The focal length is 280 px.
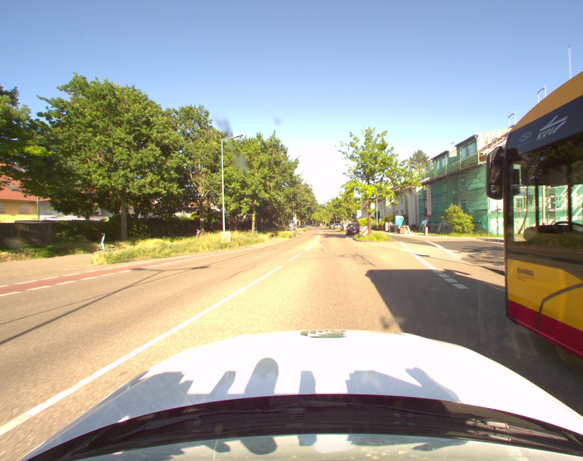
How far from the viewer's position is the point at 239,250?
756 inches

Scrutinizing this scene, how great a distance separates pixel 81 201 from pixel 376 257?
97.9ft

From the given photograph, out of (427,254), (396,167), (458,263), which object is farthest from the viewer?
(396,167)

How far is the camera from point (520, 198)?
3.26 meters

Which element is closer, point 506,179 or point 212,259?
point 506,179

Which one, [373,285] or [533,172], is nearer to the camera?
[533,172]

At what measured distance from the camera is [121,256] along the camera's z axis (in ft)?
51.6

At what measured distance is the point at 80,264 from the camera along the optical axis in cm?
1509

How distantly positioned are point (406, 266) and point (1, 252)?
19.7 meters

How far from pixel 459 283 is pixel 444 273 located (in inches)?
55.2

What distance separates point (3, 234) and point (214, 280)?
1817 cm

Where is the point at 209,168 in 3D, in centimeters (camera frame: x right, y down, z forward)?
(-983, -760, 3567)

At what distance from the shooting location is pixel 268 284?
289 inches

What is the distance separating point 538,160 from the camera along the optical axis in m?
2.84

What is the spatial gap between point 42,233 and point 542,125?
26.9 metres

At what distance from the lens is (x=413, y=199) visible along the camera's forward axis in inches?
1742

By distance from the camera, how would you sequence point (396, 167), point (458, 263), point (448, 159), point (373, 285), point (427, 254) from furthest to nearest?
point (448, 159), point (396, 167), point (427, 254), point (458, 263), point (373, 285)

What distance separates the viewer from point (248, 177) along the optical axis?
88.0 ft

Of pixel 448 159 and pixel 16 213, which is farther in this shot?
pixel 16 213

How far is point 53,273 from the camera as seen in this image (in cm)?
1259

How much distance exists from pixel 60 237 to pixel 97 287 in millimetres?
17478

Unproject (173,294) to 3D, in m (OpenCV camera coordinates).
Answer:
(-2.73, 1.46, 6.97)

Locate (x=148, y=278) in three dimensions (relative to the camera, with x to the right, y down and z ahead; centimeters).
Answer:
(-454, 150, 961)
